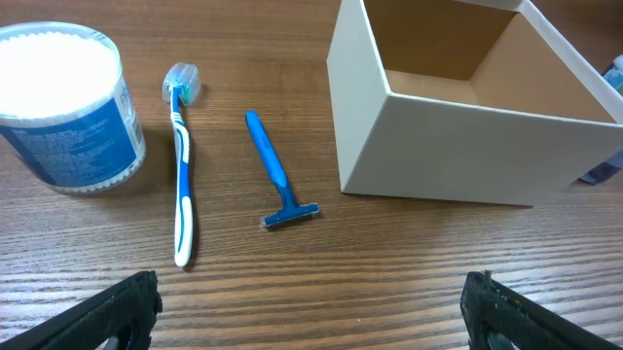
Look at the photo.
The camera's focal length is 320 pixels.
If the robot's rightward approach in the camera view was meant to end in line with the white-lidded blue jar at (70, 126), which error did it make, stopped short or overshot?
=> Overshot
Moving the white-lidded blue jar away from the photo's centre by pulling: which side is the puller on, right or left?
=> Left
